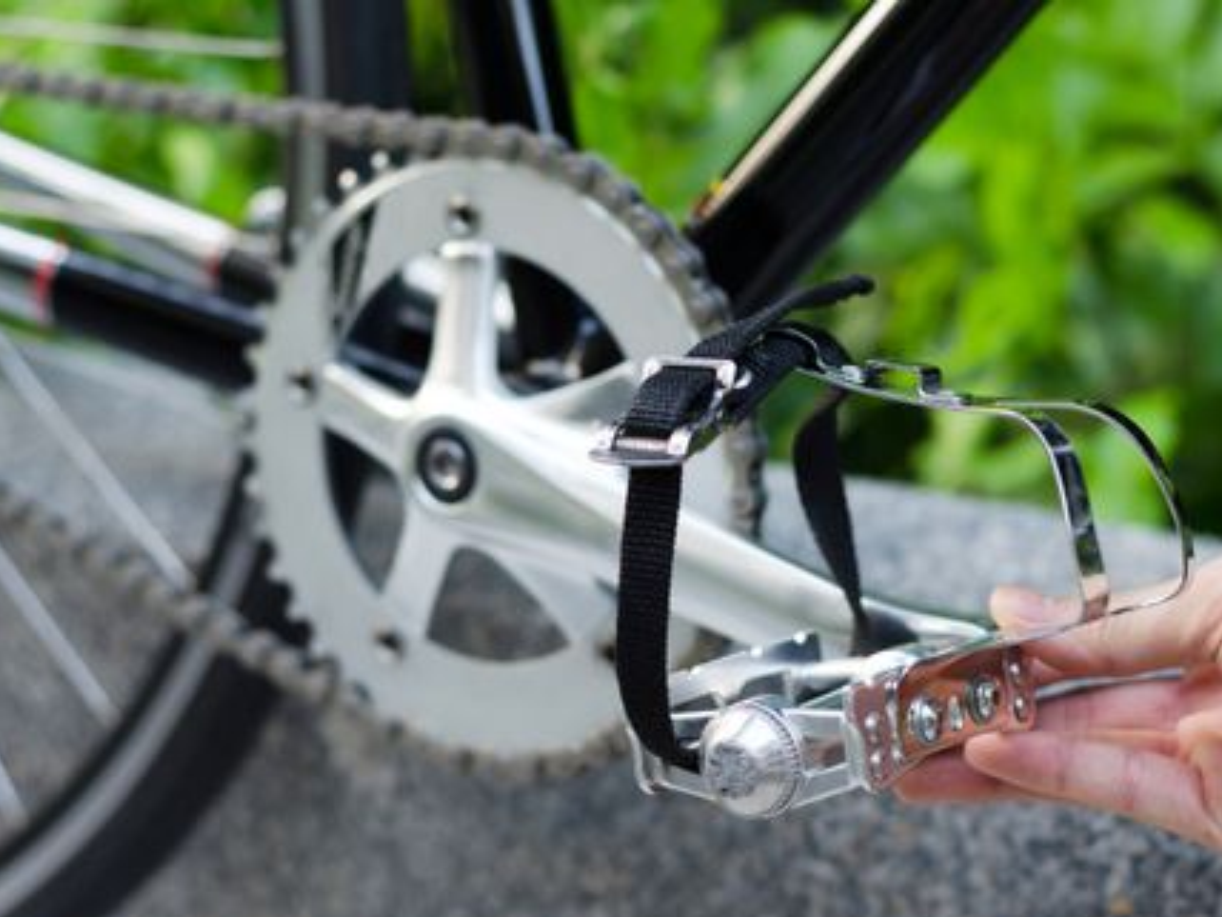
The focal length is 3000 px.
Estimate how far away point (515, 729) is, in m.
0.810
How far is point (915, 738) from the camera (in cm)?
67.9
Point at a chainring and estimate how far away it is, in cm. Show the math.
Location: (432, 364)
Edge pixels: (443, 747), (489, 129)
Size in pixels = √((489 − 443)² + (747 − 129)²) = 620 px
True size ≈ 16.8 cm
Depth = focal length × true size / size in pixels = 3000 × 16.8 / 620 = 81.3 cm
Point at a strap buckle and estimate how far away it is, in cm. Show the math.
Location: (680, 435)
Edge pixels: (606, 464), (740, 367)
Size in pixels = √((740 − 606)² + (464 − 367)²) = 165 px
True size ≈ 3.6 cm
Depth = focal length × true size / size in pixels = 3000 × 3.6 / 165 = 65.5 cm
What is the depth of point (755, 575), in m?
0.740
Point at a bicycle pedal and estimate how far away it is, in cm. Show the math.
Location: (832, 718)
Edge pixels: (635, 758), (1029, 681)
Size in pixels = √((1029 − 635)² + (758 − 681)²) = 401 px
True size ≈ 9.1 cm
Depth = focal length × true size / size in pixels = 3000 × 9.1 / 401 = 68.1 cm
